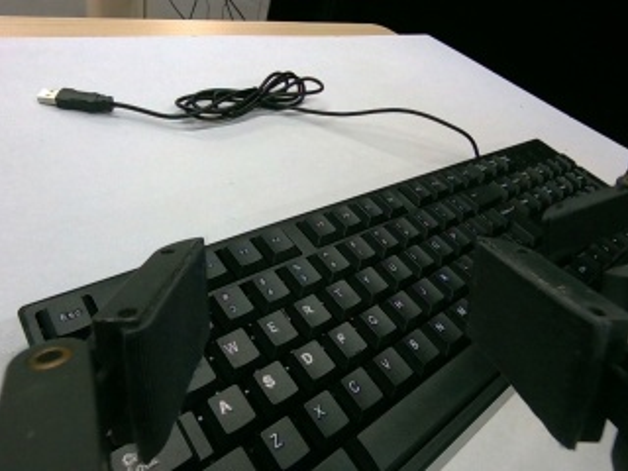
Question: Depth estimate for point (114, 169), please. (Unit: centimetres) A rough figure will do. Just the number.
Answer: 24

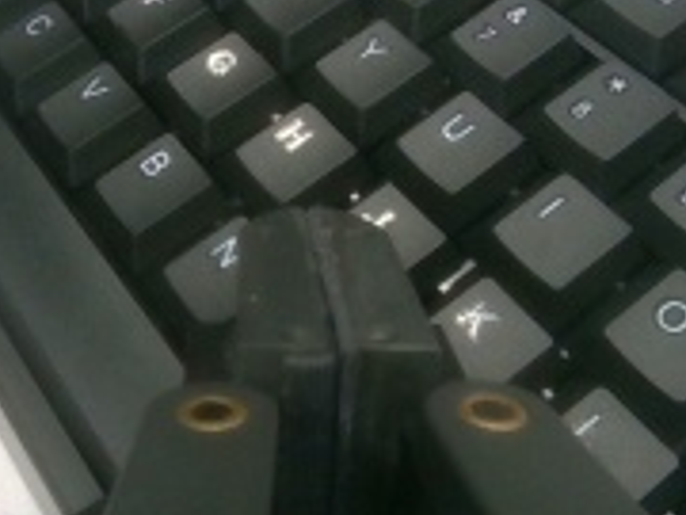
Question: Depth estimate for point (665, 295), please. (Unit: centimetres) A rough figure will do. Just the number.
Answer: 11

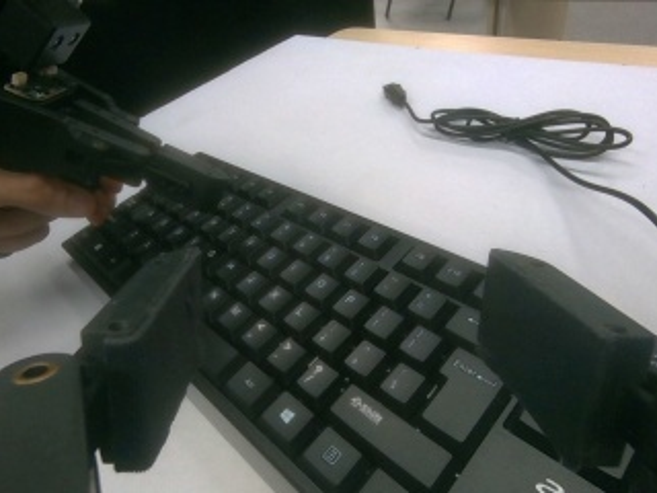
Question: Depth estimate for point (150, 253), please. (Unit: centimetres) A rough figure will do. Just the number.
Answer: 26

